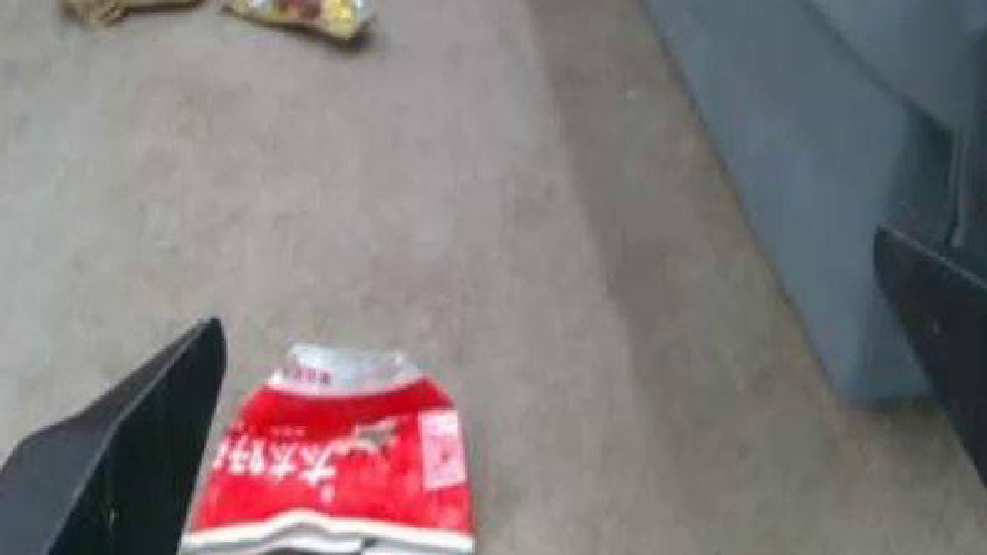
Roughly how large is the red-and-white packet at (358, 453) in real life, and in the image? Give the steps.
Physical span ~ 15.0 cm
Edges: (220, 451), (466, 456)
Span in pixels = sqrt((466 - 220)**2 + (456 - 451)**2) = 246 px
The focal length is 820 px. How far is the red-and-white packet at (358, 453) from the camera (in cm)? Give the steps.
Distance = focal length * physical span / span in pixels = 820 * 15.0 / 246 = 50.0 cm
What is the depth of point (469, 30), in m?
0.894
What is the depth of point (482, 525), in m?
0.485
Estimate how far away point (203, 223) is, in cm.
68.6
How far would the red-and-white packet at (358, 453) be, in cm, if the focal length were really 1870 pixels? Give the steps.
Distance = focal length * physical span / span in pixels = 1870 * 15.0 / 246 = 114.0 cm
